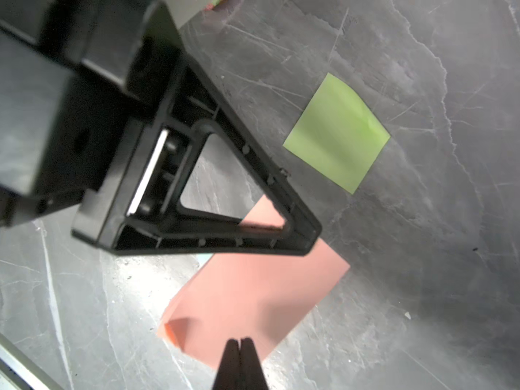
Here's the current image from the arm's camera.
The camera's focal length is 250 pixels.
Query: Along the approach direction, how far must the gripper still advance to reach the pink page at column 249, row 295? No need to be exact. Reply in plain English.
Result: 2 centimetres more.
